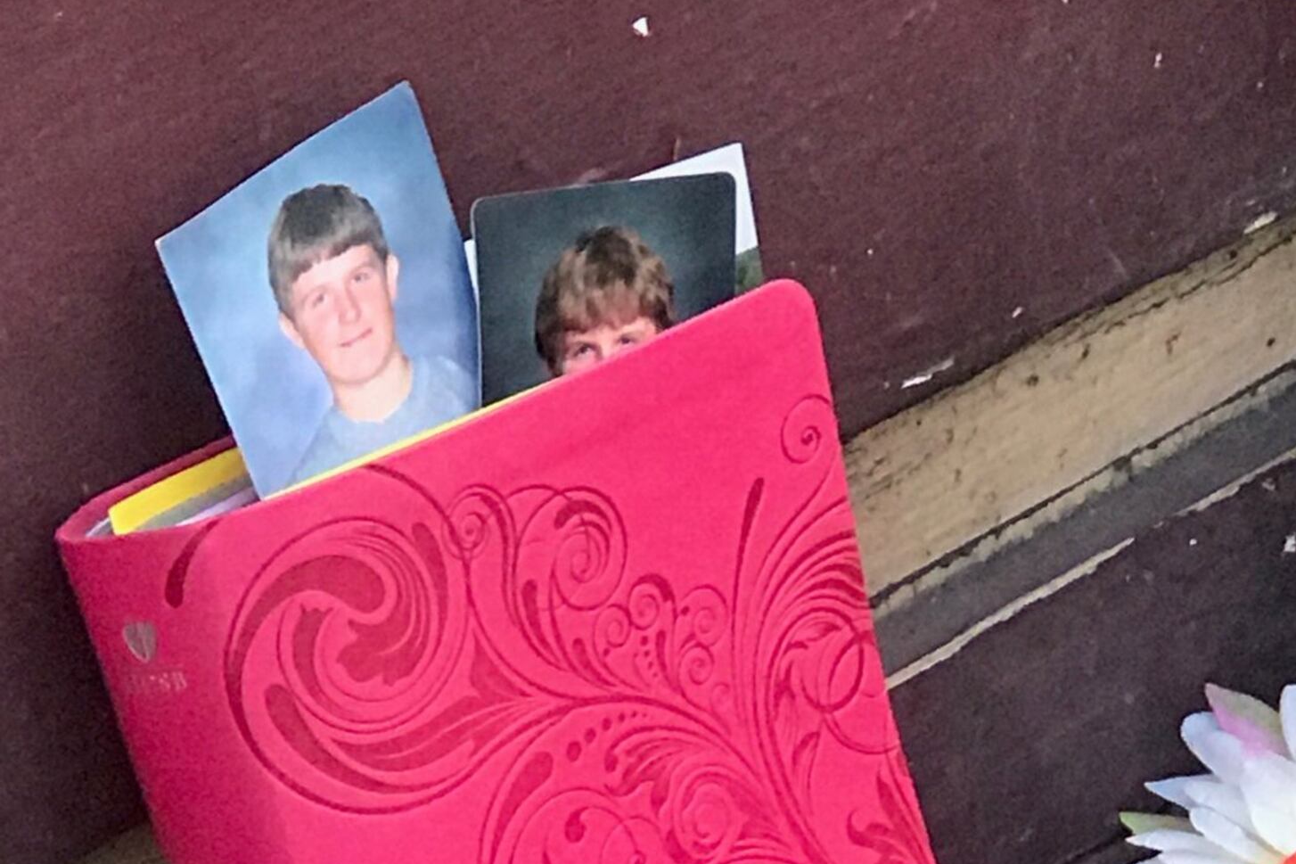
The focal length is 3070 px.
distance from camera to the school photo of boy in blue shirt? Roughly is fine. 61 cm
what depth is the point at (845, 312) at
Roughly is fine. 71 cm
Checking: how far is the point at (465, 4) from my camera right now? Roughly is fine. 64 cm
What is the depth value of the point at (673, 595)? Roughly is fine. 63 cm
